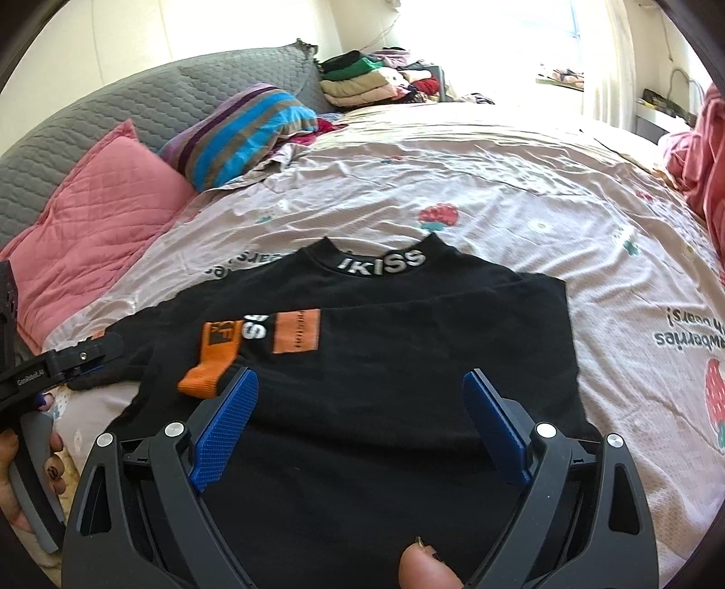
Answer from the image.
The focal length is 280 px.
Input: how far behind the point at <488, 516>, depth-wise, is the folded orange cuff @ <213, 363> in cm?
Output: approx. 11.8 centimetres
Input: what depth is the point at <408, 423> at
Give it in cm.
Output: approx. 16.5 centimetres
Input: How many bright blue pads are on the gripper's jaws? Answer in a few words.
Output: Two blue pads
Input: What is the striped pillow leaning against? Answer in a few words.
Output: The grey quilted headboard
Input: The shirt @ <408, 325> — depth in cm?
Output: approx. 23.3 centimetres
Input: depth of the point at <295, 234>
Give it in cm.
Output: approx. 38.2 centimetres
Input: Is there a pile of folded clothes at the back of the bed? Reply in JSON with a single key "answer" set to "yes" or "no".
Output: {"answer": "yes"}
